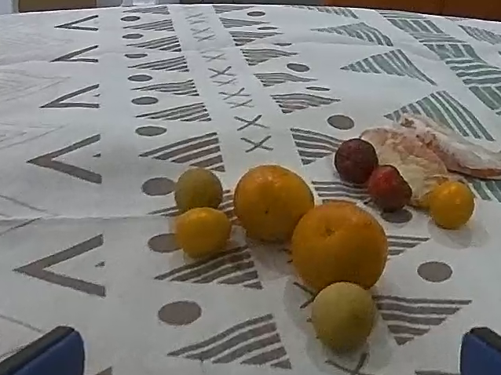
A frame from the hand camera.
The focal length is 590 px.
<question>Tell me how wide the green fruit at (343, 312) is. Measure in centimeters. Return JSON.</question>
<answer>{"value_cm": 2.6}</answer>
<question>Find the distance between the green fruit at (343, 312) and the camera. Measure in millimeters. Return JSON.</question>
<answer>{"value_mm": 233}</answer>
